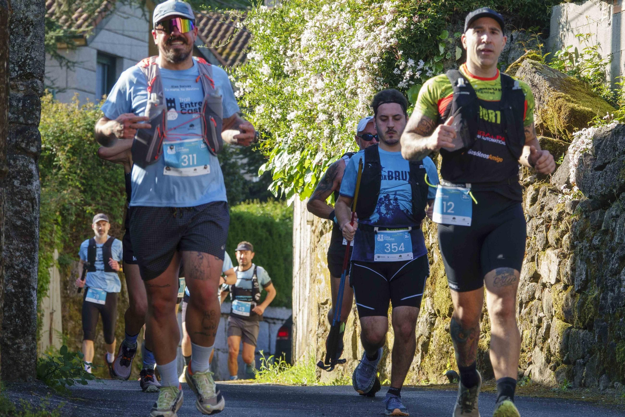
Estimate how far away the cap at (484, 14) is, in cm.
1735.0
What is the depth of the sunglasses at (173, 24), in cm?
1750.0
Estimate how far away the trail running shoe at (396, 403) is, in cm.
2130.0
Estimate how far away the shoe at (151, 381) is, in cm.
2230.0
